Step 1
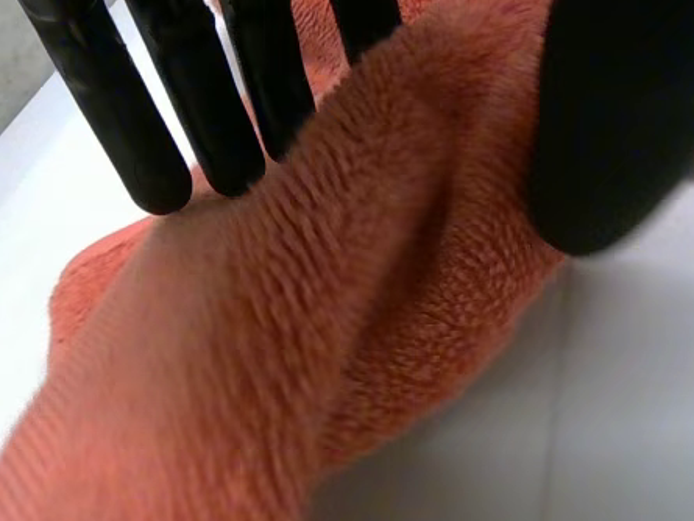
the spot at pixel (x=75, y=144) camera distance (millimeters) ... 386
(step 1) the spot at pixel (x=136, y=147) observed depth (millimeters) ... 119
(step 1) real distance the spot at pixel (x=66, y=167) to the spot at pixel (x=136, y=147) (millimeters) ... 280
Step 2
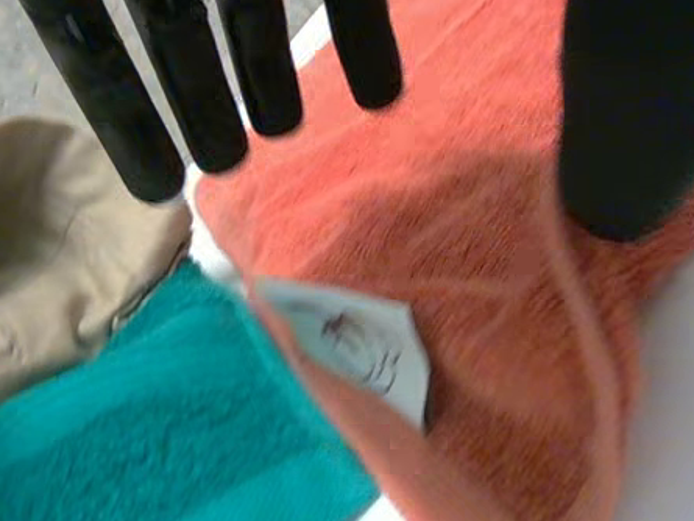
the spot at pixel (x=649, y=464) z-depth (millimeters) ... 105
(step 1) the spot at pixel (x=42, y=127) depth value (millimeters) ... 474
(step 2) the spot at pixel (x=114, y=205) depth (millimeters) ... 250
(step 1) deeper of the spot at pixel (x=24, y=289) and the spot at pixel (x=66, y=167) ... spot at pixel (x=66, y=167)
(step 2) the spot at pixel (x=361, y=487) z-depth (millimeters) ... 145
